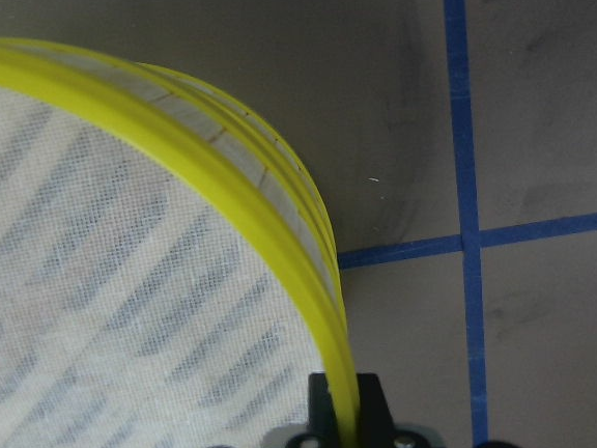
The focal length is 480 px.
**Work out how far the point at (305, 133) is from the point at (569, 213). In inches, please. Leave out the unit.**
6

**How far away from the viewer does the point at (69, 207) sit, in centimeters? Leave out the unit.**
15

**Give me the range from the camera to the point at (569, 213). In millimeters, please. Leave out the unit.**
252

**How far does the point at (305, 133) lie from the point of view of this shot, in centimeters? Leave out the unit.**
24

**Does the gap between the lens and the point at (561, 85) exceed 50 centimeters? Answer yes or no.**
No.

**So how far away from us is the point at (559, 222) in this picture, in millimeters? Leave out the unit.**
254

